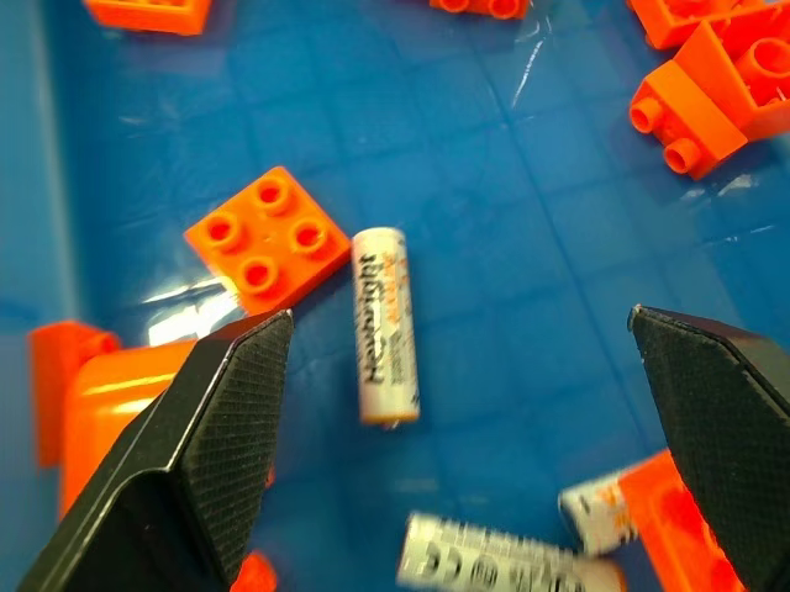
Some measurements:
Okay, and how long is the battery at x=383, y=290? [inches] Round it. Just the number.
2
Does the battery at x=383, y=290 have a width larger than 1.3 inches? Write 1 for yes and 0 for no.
0
